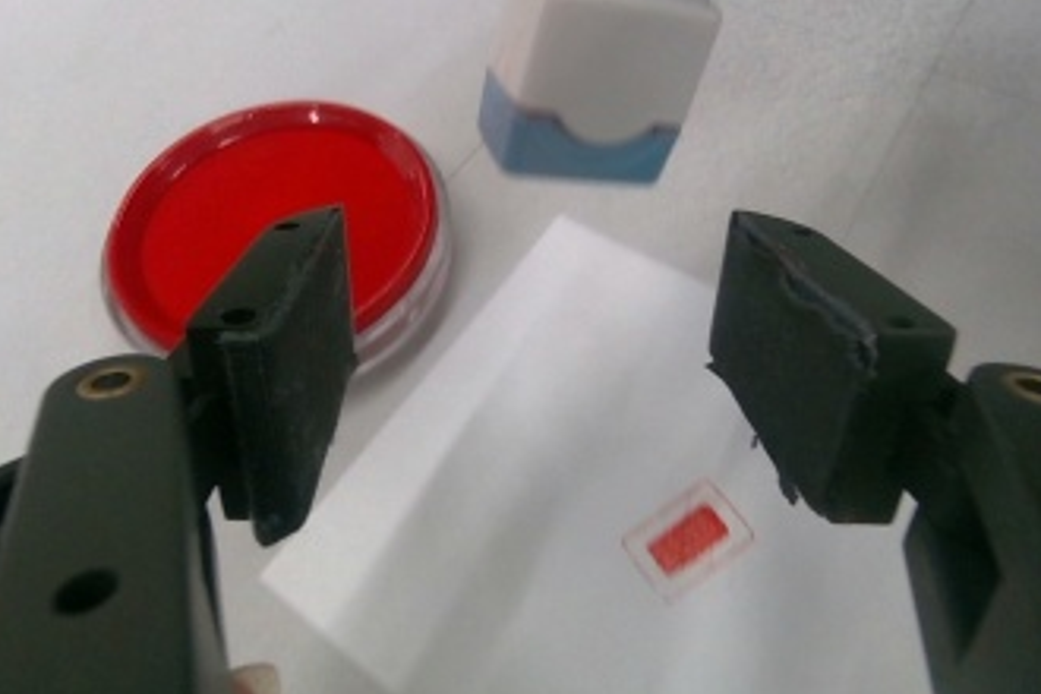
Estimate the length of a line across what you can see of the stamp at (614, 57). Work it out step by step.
Actual size ≈ 2.6 cm
Opposite edges: (504, 28), (699, 80)
Size in the image = √((699 - 504)² + (80 - 28)²) = 202 px
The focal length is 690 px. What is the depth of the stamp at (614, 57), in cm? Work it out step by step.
Depth = focal length × actual size / size in the image = 690 × 2.6 / 202 = 8.9 cm
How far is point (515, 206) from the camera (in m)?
0.174
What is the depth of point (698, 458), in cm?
13.7
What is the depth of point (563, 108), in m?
0.089
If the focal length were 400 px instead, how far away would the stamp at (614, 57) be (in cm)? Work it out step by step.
Depth = focal length × actual size / size in the image = 400 × 2.6 / 202 = 5.1 cm
